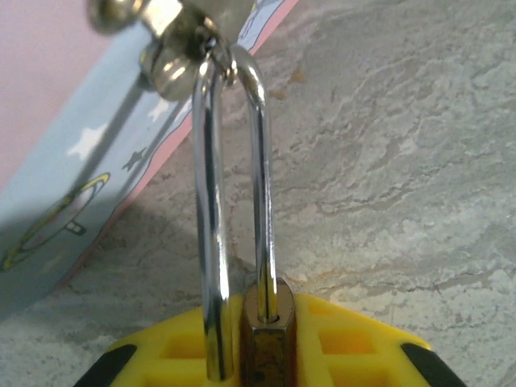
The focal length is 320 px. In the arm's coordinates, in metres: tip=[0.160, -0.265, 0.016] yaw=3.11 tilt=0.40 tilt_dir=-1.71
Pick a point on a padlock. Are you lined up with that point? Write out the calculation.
Padlock: pixel (268, 336)
Going straight down, the gripper lands at: (266, 313)
Gap right in the image ~ -0.001 m
Gap up in the image ~ 0.005 m (measured parallel to the ground, though from here the point appears below the landing spot)
Image right, in the arm's axes = (cos(yaw), sin(yaw)) = (cos(3.11), sin(3.11)) = (-1.000, 0.032)
Image up, in the arm's axes = (-sin(yaw), cos(yaw)) = (-0.032, -1.000)
Move = gap right * image right + gap up * image up = -0.001 * (-1.000, 0.032) + 0.005 * (-0.032, -1.000) = (0.001, -0.005) m
Target = tip + move = (0.160, -0.265) + (0.001, -0.005) = (0.161, -0.270) m
Distance to move = sqrt(0.001**2 + (-0.005)**2) = 0.005 m
Lined up (within 0.02 m)? 0.005 < 0.02, so yes
